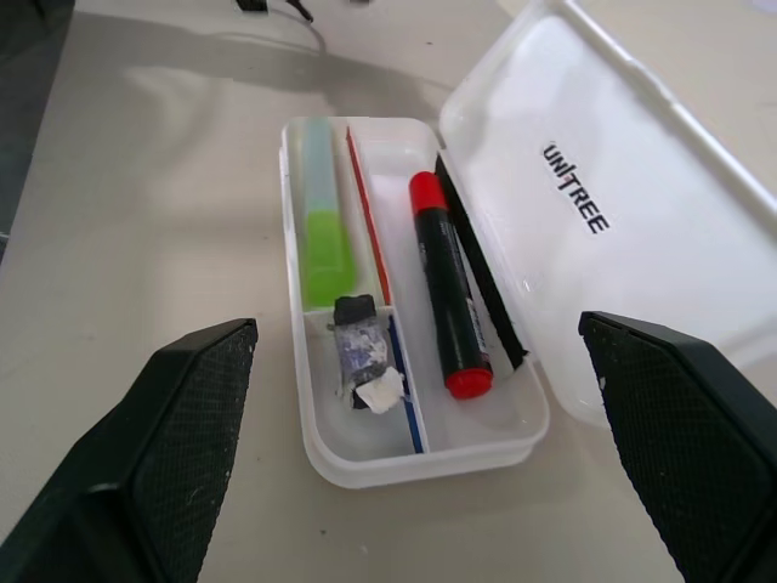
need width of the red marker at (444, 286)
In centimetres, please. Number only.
1.6

